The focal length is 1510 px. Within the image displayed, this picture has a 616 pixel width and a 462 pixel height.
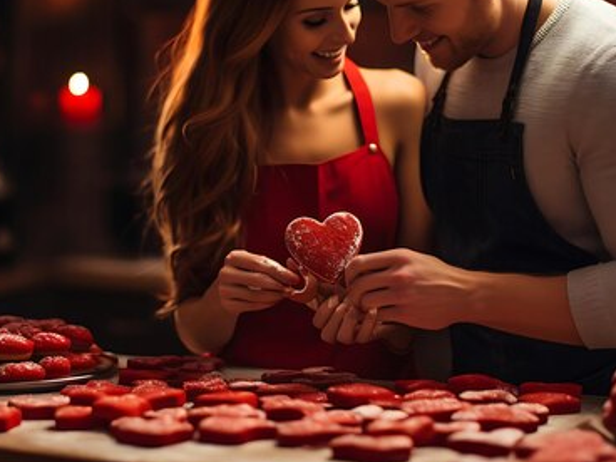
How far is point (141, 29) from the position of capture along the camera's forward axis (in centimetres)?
565

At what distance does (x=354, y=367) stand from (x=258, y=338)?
0.19m

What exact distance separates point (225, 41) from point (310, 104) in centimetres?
24

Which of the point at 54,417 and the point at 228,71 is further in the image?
the point at 228,71

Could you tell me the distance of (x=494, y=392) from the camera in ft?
7.32

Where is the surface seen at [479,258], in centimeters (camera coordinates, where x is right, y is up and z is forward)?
(30, -5, 268)

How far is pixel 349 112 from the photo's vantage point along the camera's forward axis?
3016mm

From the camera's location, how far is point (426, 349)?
2.92 meters

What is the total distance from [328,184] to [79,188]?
9.83 ft

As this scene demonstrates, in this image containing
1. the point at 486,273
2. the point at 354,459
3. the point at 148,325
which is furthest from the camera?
the point at 148,325

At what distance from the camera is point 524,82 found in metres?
2.57

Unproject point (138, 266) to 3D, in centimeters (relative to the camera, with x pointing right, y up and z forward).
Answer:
(-58, -12, 513)

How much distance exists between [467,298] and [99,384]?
0.60m

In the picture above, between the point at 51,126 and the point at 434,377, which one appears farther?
the point at 51,126

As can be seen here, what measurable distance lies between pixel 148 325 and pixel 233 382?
255cm

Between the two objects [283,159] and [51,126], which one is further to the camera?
[51,126]

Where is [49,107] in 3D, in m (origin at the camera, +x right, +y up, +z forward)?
(-0.99, 0.47, 5.76)

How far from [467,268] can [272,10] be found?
595 millimetres

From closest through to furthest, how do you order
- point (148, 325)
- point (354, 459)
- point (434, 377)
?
point (354, 459)
point (434, 377)
point (148, 325)

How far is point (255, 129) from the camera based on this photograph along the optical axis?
9.60 feet

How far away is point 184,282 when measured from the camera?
2917mm

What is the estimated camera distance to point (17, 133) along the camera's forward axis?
564 cm

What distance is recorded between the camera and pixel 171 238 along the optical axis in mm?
2959
